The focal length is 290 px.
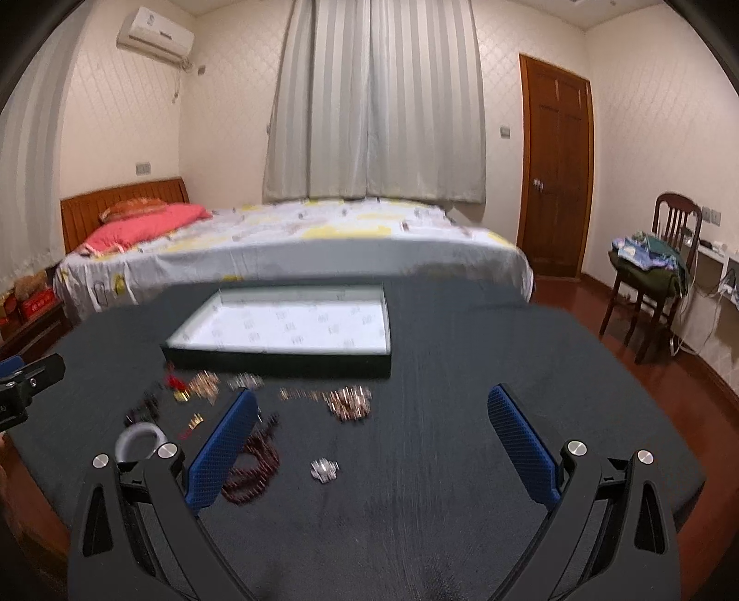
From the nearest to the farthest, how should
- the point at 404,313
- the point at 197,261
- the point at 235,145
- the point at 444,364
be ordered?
the point at 444,364 < the point at 404,313 < the point at 197,261 < the point at 235,145

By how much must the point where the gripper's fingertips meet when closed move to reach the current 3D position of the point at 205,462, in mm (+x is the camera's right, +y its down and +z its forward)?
(-50, 8, -66)

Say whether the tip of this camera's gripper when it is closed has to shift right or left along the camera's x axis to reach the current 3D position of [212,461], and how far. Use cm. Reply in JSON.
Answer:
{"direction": "left", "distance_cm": 5.0}

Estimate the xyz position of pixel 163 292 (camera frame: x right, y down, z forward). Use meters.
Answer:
(-0.574, -0.049, 0.617)

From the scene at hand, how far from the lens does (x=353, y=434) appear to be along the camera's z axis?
0.254m

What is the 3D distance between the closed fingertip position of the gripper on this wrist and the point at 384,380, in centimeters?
20.4

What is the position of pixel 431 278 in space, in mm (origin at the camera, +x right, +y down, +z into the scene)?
(142, -80, 692)

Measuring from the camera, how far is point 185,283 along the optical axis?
702 mm

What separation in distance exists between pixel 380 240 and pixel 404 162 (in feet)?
4.648

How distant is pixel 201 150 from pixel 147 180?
1.797ft

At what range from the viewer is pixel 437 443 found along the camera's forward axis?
242 mm

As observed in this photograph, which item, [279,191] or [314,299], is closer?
[314,299]

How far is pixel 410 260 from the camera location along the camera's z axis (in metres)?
0.715

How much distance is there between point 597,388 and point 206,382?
0.512m

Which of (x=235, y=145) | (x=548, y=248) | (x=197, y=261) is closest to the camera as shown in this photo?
(x=197, y=261)

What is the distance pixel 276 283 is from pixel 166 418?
0.468 metres

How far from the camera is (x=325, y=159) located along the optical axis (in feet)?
5.922

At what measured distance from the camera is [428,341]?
40.3 cm

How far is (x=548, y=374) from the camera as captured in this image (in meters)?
0.319

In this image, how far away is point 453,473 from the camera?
209mm

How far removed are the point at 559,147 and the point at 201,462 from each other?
2.734 meters

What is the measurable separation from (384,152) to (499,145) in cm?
91.7

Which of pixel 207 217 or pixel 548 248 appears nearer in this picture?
pixel 207 217

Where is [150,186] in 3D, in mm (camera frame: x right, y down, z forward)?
(-1700, -946, 1499)

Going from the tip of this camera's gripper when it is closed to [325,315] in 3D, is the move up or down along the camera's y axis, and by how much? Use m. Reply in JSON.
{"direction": "up", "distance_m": 0.028}

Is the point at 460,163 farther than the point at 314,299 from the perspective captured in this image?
Yes

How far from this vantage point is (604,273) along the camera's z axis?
1.950 meters
